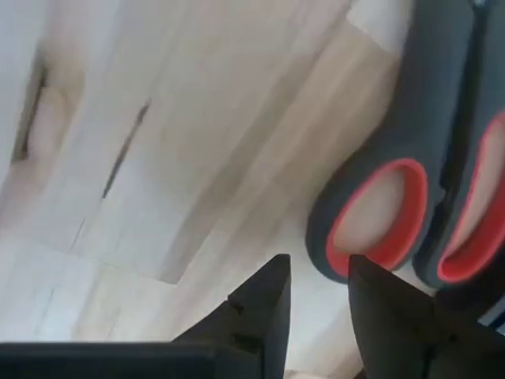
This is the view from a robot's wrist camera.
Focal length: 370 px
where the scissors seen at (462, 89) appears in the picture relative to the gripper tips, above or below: above
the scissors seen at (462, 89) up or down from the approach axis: up
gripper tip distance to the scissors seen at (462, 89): 6.3 cm
